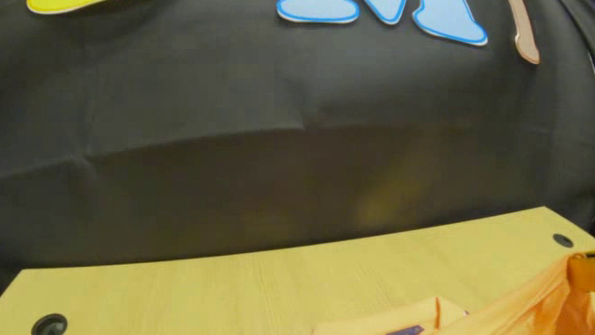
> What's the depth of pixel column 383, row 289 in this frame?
30.5 cm
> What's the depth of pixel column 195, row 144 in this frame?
35.6 cm
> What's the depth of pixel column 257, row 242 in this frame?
40.1 cm
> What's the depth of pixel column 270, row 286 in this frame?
31.4 cm
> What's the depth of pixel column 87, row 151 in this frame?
32.5 cm
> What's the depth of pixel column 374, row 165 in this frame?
40.8 cm
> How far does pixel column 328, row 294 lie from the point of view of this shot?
30.0 cm
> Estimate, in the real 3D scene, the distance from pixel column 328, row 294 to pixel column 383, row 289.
6.7 cm
